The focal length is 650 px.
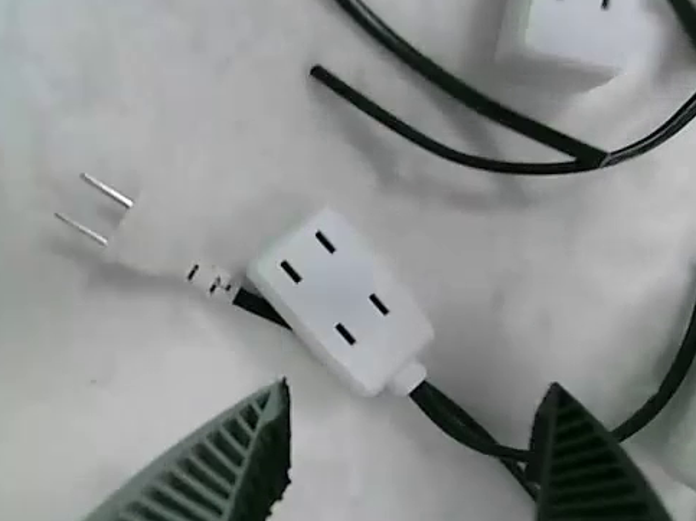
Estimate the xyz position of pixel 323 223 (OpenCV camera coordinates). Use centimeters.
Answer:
(-0.6, -0.9, 16.7)

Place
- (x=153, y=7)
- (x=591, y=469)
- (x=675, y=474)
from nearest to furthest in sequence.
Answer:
(x=591, y=469), (x=153, y=7), (x=675, y=474)

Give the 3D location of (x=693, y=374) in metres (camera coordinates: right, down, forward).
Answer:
(0.101, 0.033, 0.197)

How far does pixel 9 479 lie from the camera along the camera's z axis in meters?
0.19

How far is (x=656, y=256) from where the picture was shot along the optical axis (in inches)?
7.47

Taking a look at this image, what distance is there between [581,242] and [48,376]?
155 millimetres

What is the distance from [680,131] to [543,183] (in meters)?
0.04

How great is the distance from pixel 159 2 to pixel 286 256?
0.07 m

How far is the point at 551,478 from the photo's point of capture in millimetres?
97

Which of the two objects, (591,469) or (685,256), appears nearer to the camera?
(591,469)

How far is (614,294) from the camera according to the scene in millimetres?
191

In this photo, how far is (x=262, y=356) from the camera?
0.18 m

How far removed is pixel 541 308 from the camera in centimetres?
19.0

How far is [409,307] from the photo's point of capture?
17.1cm

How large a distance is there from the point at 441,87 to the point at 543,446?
0.10 m

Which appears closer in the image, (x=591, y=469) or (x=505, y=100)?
(x=591, y=469)

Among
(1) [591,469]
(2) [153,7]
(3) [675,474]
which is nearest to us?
(1) [591,469]

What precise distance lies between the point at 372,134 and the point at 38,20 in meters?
0.09

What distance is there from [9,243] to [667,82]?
0.18 m

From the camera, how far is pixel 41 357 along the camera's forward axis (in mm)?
181

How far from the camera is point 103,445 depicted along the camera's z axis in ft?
0.61

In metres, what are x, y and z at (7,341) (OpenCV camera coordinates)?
(-0.095, 0.023, 0.180)
